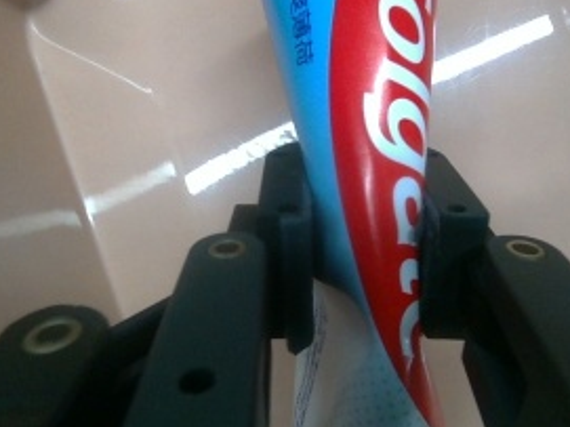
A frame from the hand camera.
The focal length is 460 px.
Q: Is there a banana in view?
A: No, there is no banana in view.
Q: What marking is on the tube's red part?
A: Large white lettering
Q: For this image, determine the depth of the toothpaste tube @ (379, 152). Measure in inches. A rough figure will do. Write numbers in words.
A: three inches
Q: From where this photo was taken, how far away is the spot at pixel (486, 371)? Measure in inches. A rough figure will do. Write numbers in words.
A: three inches
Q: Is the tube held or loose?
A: The tube is held between the gripper's jaws.
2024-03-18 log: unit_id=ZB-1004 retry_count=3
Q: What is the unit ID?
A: ZB-1004
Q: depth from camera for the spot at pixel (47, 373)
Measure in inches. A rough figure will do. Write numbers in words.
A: two inches
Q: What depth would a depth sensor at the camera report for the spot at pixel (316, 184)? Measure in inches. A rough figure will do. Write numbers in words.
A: three inches
